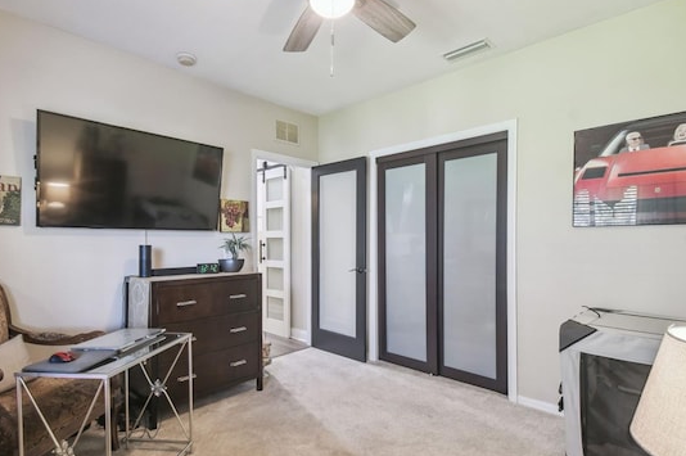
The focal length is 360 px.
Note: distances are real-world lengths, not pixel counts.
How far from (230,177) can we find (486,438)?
3.04m

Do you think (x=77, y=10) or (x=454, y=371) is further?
(x=454, y=371)

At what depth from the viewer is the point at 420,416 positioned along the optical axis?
2.68m

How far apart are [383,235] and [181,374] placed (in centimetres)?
234

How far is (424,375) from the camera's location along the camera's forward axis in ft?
11.5

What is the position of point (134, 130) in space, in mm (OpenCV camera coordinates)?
(-1654, -769, 2775)

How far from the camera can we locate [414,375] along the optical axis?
351cm

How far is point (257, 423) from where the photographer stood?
2521 mm

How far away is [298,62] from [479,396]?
3.21 meters

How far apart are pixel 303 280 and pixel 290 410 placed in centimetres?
203

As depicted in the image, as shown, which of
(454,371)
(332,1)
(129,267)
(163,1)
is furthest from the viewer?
(454,371)

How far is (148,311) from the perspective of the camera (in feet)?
8.11

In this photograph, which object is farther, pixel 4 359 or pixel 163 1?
pixel 163 1

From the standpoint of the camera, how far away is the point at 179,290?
2.62 m

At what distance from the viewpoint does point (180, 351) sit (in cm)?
251

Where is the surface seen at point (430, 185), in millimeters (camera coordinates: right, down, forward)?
(840, -405, 3581)

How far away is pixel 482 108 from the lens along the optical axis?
325 centimetres

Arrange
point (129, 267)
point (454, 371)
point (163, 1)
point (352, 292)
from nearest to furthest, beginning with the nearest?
point (163, 1) < point (129, 267) < point (454, 371) < point (352, 292)

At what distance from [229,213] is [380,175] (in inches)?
65.0

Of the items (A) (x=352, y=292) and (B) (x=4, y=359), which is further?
(A) (x=352, y=292)

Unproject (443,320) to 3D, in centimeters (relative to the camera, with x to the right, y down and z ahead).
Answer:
(95, 89, 349)

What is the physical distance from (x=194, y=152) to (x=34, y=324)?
1.76 meters

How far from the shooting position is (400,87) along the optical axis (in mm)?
3731
